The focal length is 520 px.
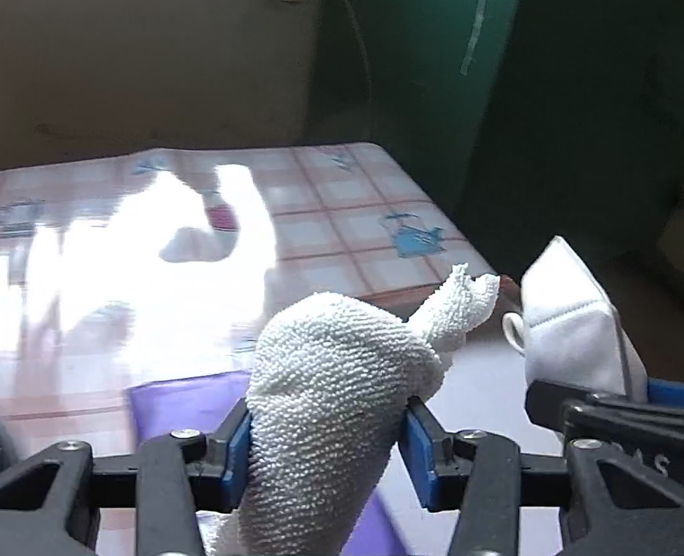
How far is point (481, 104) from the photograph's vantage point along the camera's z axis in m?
0.72

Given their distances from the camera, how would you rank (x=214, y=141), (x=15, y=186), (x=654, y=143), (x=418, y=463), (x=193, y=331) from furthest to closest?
(x=214, y=141), (x=654, y=143), (x=15, y=186), (x=193, y=331), (x=418, y=463)

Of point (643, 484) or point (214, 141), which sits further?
point (214, 141)

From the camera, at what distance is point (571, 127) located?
2.654ft

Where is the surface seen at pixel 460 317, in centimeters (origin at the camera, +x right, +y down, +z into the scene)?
(4.1, 1.3, 17.6)

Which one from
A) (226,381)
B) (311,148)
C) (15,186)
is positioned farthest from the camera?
(311,148)

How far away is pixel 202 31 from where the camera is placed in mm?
1003

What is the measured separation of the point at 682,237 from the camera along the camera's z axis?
3.916 ft

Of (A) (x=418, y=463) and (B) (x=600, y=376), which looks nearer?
(A) (x=418, y=463)

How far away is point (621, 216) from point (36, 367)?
1.16 meters

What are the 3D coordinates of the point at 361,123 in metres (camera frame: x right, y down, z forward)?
(0.041, -0.313, 1.033)

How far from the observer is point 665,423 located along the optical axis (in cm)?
11.8

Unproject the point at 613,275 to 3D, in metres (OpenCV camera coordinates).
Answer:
(0.740, -0.012, 1.292)

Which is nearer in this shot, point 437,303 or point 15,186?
point 437,303

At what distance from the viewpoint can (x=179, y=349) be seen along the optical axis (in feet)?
1.13

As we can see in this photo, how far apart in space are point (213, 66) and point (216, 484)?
1.12m

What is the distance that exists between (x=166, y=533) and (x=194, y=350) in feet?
0.96

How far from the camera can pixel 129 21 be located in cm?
91.5

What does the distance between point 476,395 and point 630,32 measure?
2.433 feet

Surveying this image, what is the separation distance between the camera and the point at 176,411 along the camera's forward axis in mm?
217

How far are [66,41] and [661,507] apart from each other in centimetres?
113.5

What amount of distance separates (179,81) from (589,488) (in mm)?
1153

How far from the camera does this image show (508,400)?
34.7cm
